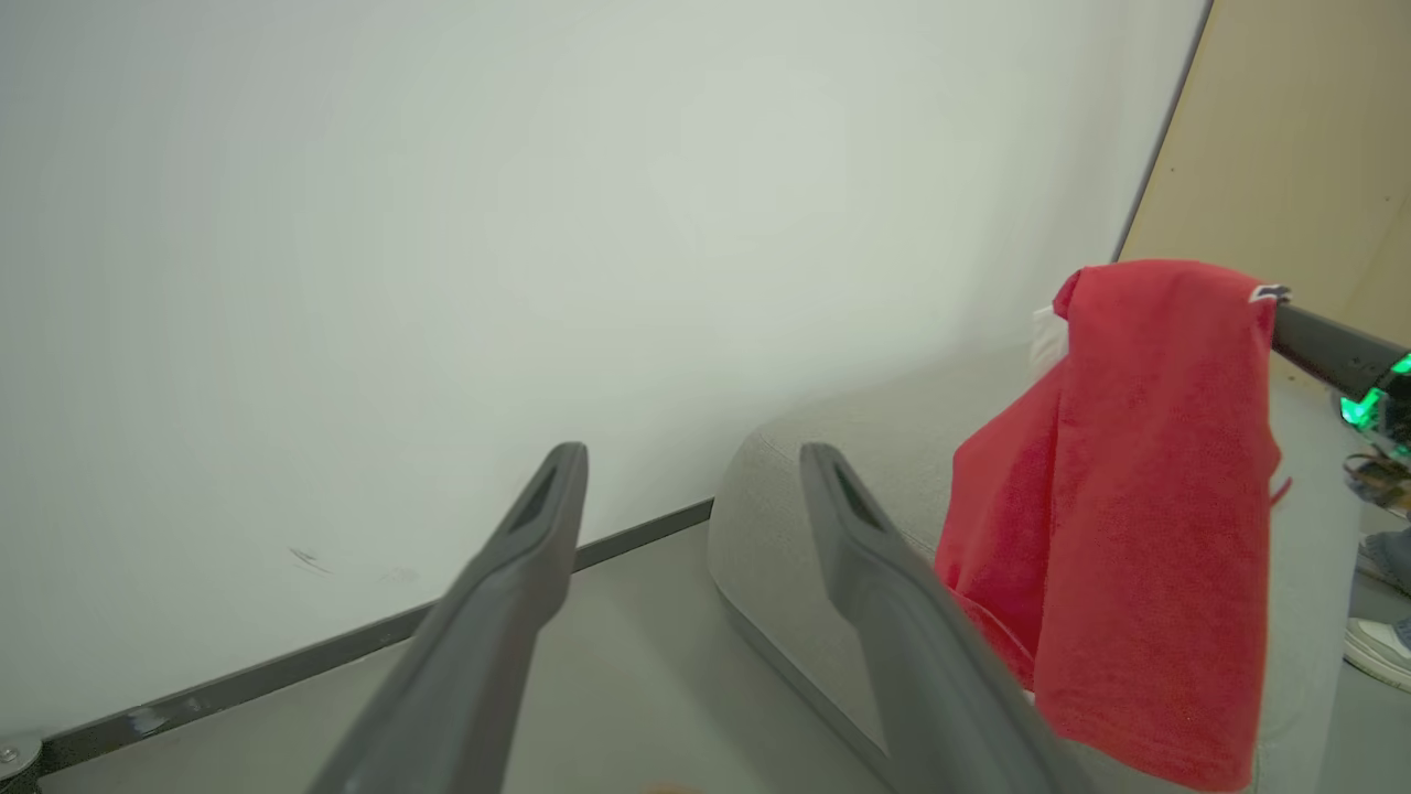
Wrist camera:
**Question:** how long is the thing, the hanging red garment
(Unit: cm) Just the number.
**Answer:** 24.6

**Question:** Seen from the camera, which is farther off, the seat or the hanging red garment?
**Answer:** seat

